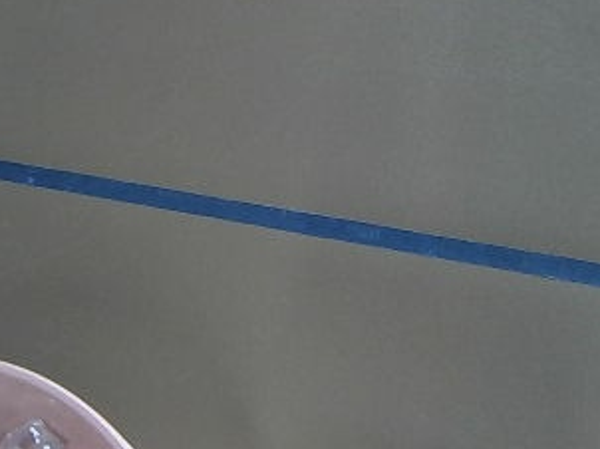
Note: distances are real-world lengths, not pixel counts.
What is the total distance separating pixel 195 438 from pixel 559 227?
0.182m

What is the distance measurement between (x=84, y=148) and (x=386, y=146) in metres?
0.148

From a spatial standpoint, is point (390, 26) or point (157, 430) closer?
point (157, 430)

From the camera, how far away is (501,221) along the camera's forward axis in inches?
15.96

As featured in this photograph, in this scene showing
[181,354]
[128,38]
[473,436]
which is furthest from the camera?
[128,38]

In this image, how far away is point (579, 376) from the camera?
15.10 inches

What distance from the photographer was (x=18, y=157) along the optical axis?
1.496ft

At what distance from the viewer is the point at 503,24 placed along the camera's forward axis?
42.9 cm

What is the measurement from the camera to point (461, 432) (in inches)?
15.20

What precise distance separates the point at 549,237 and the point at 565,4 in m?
0.114

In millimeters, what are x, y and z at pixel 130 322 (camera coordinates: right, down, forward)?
(-77, 44, 424)

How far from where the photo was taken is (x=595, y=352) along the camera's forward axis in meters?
0.385

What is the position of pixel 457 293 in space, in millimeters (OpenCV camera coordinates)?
(69, 30, 401)

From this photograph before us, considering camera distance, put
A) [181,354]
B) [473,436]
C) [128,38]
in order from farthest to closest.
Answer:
[128,38], [181,354], [473,436]

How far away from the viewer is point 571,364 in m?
0.385

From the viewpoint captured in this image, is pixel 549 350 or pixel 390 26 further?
pixel 390 26

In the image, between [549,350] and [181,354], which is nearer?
[549,350]

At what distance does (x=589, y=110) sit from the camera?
0.411 meters

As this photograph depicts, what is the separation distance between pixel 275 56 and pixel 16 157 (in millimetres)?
137

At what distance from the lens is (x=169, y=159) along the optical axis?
0.441 m

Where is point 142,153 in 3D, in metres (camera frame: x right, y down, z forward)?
(-0.076, -0.034, 0.445)

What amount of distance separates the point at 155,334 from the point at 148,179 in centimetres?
7.4

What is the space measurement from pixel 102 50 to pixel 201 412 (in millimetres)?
188
